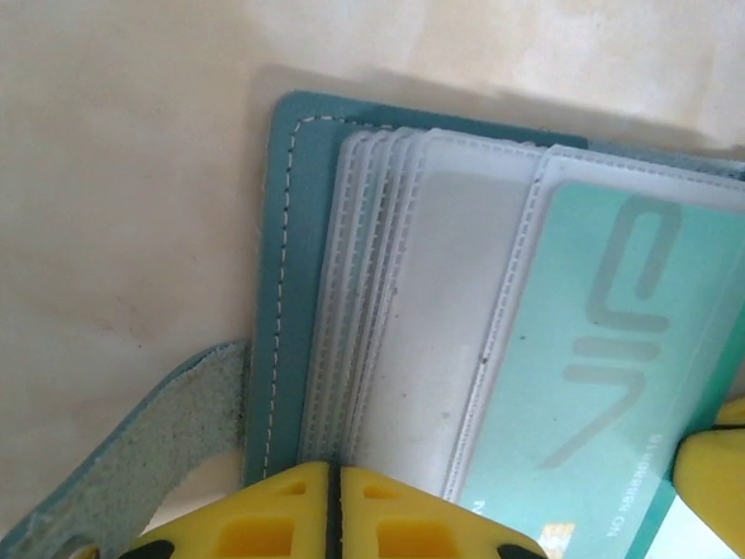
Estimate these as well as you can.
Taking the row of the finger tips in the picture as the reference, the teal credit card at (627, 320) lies above it.
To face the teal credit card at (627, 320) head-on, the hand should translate 5.4 cm right and 3.0 cm up.
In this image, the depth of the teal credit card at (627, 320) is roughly 9.1 cm.
